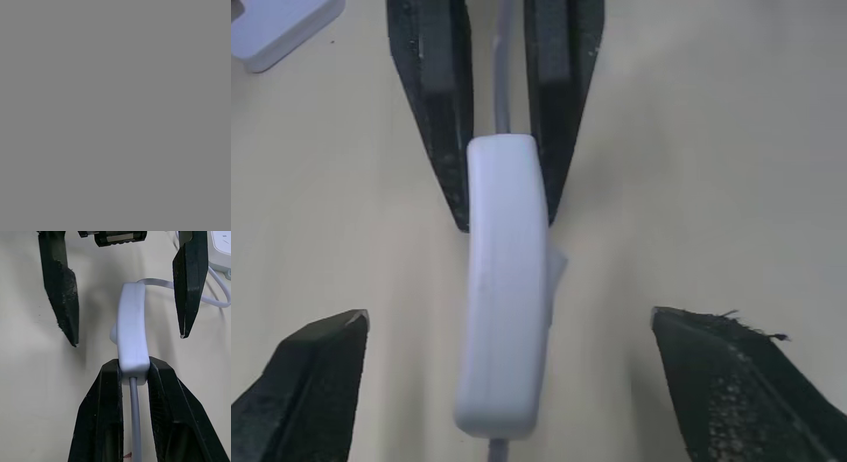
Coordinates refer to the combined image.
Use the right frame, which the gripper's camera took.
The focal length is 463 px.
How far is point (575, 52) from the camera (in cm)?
9.8
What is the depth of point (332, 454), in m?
0.076
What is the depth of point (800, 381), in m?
0.065
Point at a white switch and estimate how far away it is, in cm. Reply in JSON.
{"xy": [502, 304], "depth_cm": 8.2}
